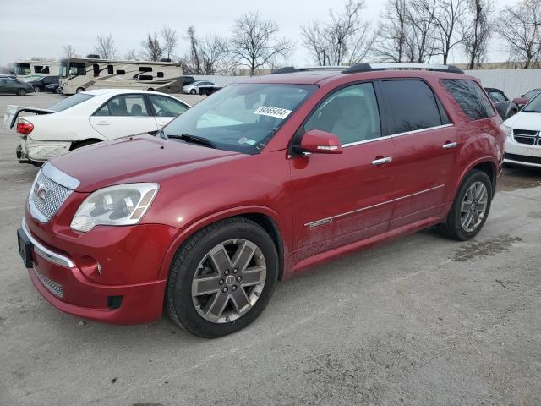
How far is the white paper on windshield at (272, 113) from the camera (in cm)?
344.9
